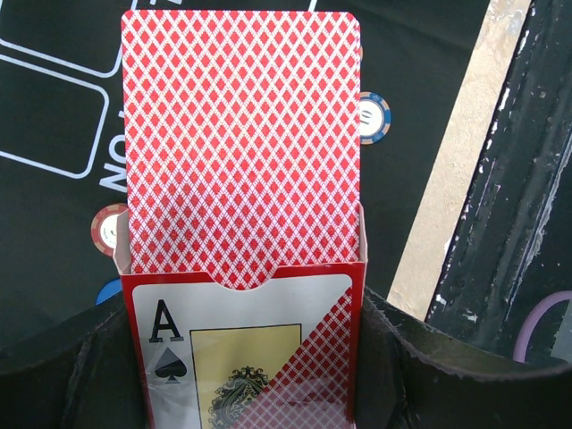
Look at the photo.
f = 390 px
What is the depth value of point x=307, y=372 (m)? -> 0.110
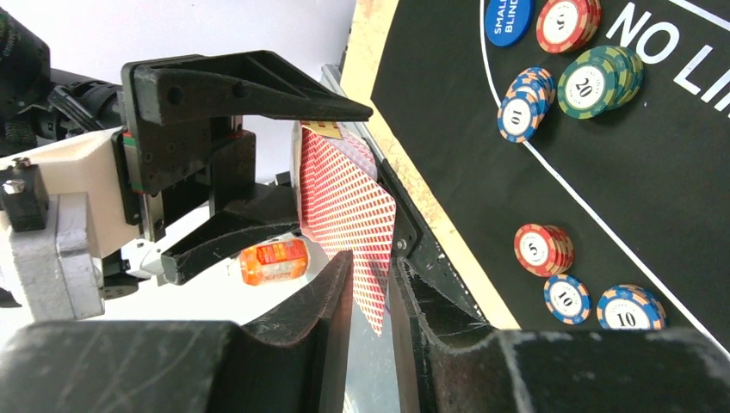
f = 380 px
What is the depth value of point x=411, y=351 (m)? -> 0.066
